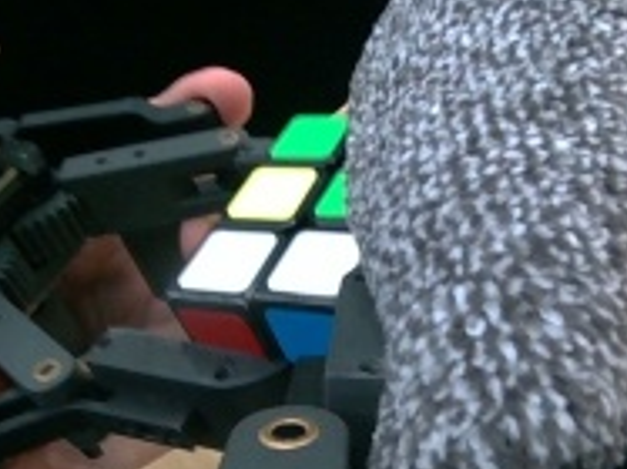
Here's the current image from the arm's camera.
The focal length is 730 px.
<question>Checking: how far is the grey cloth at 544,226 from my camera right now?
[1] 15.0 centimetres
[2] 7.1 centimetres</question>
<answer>2</answer>
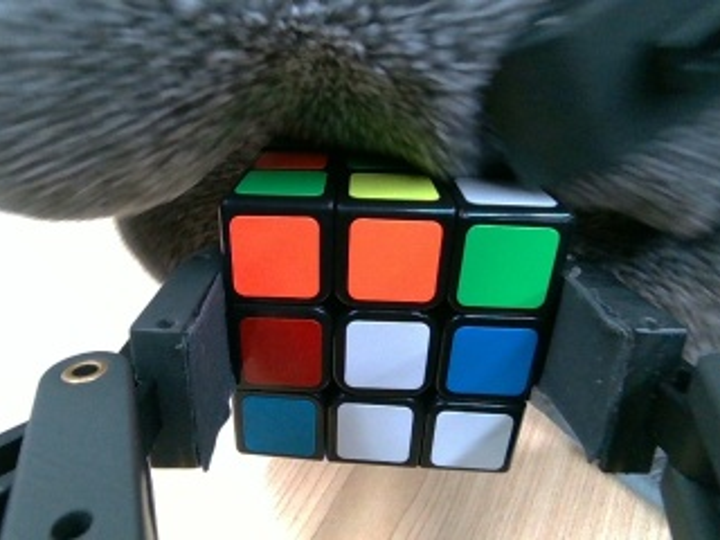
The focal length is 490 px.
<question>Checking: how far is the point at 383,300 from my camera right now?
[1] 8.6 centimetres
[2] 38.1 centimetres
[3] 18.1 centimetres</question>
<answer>1</answer>
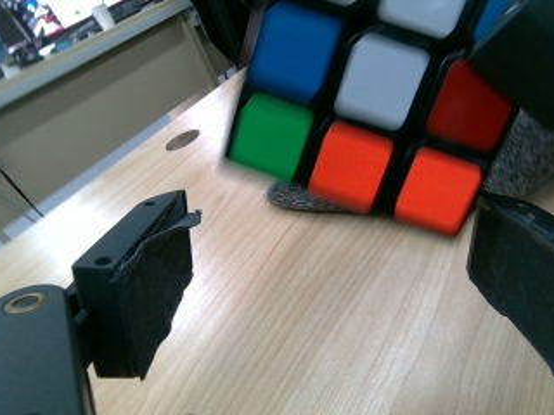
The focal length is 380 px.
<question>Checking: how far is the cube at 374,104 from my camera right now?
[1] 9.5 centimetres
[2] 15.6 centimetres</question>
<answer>1</answer>
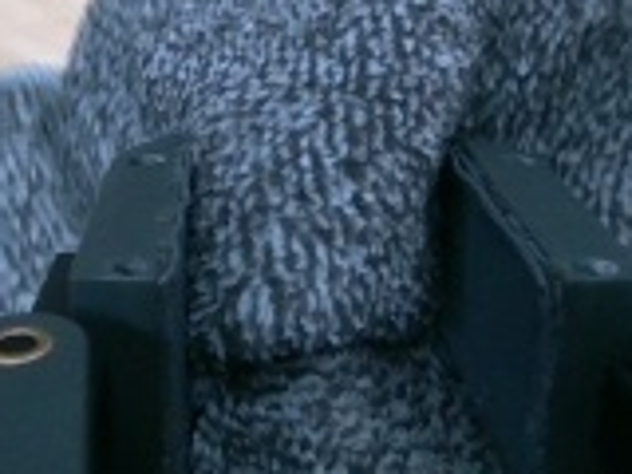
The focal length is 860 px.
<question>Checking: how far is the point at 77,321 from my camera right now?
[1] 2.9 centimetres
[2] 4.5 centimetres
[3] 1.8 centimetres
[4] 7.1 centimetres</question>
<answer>4</answer>
